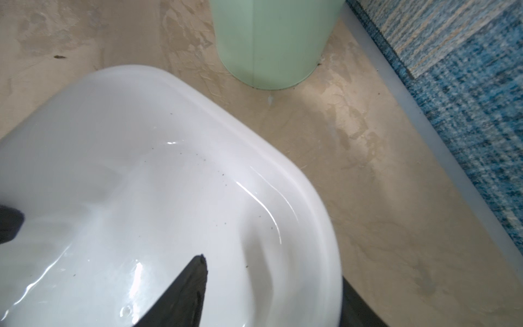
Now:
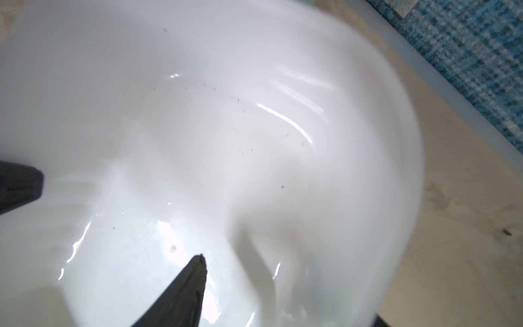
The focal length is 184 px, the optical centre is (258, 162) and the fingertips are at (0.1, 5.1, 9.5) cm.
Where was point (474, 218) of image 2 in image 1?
[461, 315]
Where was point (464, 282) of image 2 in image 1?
out of view
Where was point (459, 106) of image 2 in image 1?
[459, 182]
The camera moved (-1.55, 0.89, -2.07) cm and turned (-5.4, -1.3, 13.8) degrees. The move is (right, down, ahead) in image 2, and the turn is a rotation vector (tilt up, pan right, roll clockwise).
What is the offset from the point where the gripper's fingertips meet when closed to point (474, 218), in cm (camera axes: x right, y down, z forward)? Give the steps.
In image 1: (461, 315)
Lens distortion: small, but non-square pixels can throw off triangulation
Depth: about 17.3 cm
Right of the camera: about 20.5 cm
Down from the camera: about 5.0 cm
Offset = (right, down, depth) - fingertips = (20.5, 5.0, 17.3) - (0.1, 5.1, 9.5) = (20.4, -0.1, 7.8) cm
Between the fingers? no
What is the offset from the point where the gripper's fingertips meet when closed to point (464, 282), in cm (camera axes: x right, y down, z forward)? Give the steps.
In image 1: out of view, so can't triangulate
Depth: about 16.5 cm
Right of the camera: about 18.5 cm
Down from the camera: about 10.1 cm
Offset = (right, down, depth) - fingertips = (18.5, 10.1, 16.5) - (0.1, 5.1, 9.5) = (18.4, 5.0, 7.0) cm
Between the fingers? no
